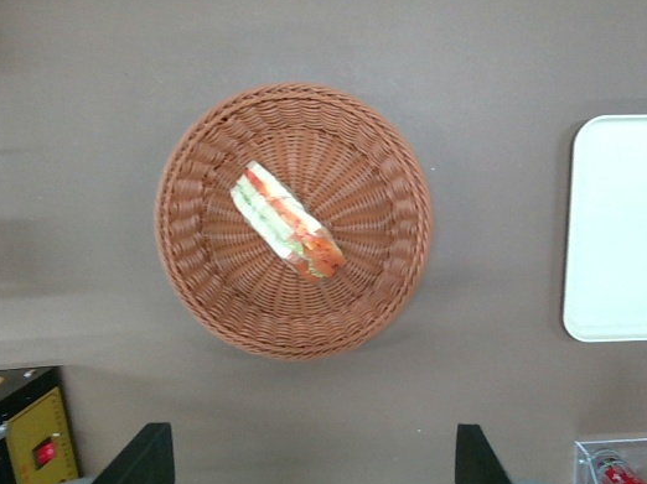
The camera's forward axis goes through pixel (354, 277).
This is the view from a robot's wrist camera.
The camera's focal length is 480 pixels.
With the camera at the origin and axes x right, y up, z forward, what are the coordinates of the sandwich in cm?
(-6.3, 5.2, 44.8)
